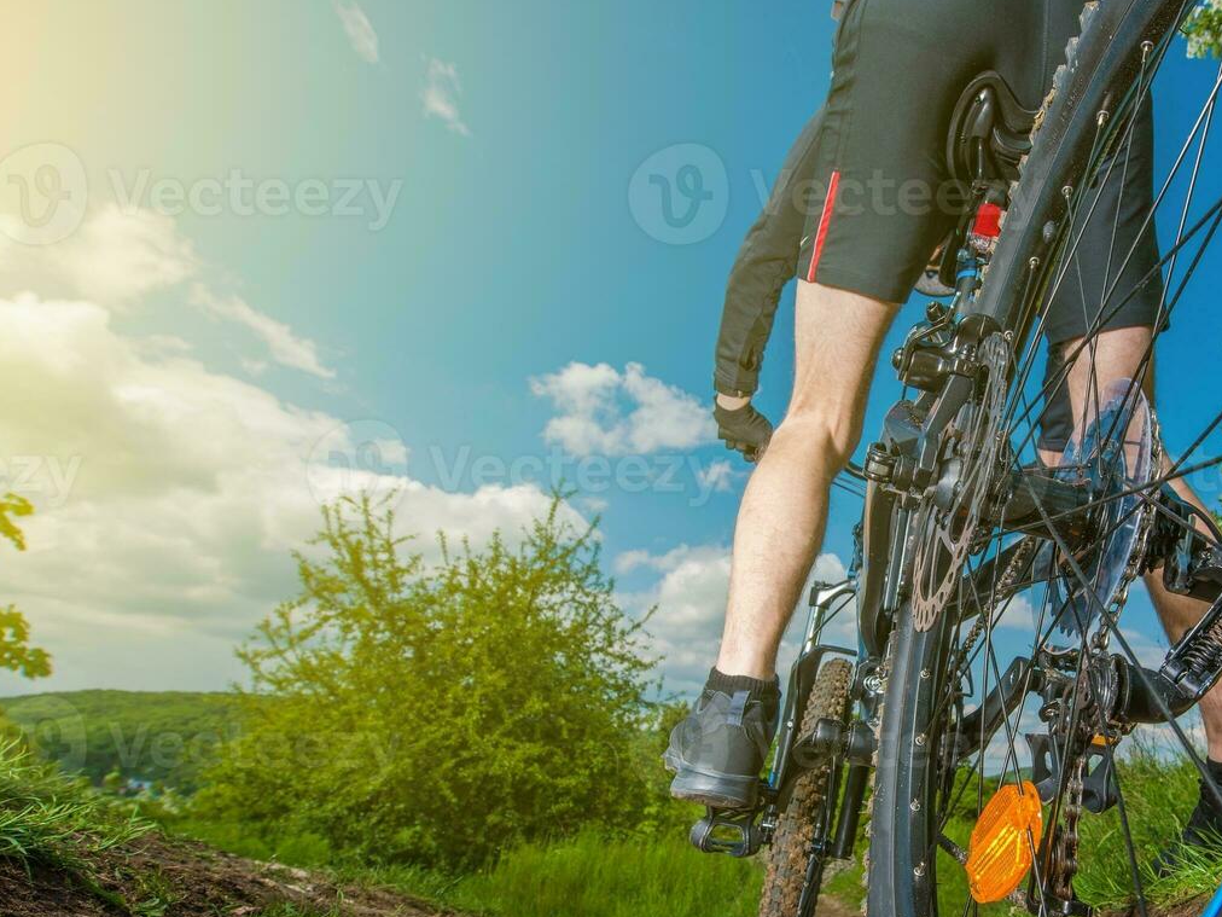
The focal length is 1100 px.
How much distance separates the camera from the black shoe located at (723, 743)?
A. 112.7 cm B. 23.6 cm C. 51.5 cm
A. 112.7 cm

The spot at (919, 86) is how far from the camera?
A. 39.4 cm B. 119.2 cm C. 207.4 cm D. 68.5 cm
B. 119.2 cm

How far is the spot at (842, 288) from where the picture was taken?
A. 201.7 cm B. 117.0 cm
B. 117.0 cm

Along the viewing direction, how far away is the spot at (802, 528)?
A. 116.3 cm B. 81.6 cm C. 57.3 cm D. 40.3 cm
A. 116.3 cm

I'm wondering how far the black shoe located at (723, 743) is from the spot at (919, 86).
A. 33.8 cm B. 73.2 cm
B. 73.2 cm

